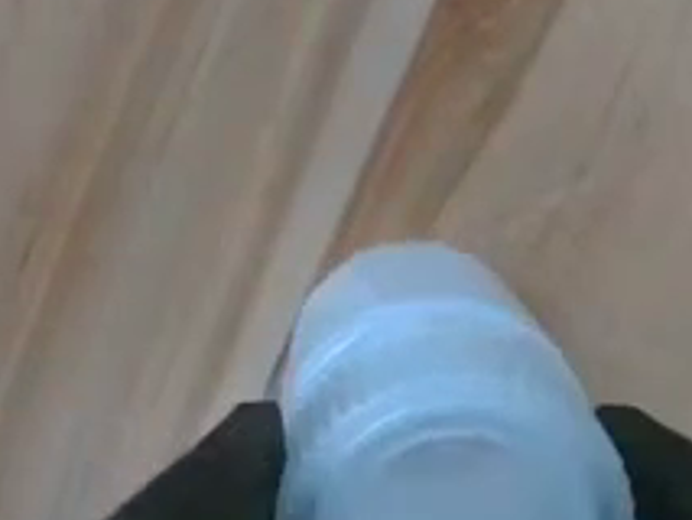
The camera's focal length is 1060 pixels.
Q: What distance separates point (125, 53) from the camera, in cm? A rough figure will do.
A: 14 centimeters
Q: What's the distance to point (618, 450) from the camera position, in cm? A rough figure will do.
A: 9 centimeters
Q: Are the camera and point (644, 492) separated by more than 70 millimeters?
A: yes
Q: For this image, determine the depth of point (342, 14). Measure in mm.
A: 142 millimeters
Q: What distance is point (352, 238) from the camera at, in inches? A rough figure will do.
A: 6 inches
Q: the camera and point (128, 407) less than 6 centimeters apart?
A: no
